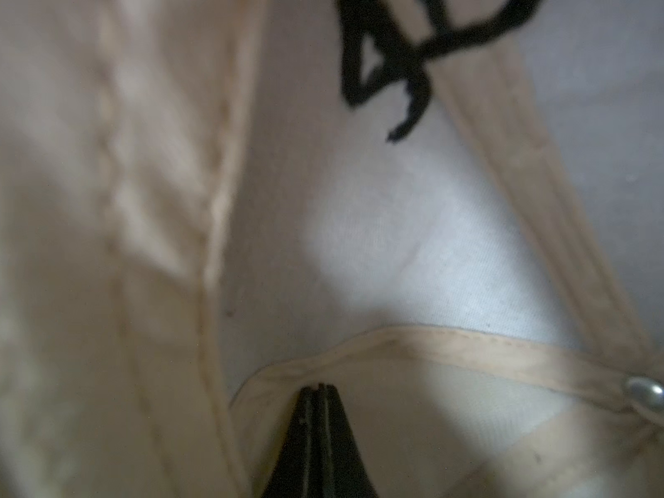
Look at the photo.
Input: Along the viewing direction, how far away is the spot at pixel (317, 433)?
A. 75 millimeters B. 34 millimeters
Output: A. 75 millimeters
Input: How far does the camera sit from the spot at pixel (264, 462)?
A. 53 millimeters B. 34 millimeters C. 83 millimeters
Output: C. 83 millimeters
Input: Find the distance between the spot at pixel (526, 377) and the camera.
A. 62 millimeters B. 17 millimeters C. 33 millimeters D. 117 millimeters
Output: D. 117 millimeters
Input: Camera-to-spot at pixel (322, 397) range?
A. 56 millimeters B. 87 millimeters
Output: B. 87 millimeters
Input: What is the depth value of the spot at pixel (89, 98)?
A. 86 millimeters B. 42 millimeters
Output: B. 42 millimeters
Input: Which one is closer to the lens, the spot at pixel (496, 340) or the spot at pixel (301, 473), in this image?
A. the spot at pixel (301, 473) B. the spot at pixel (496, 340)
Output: A. the spot at pixel (301, 473)
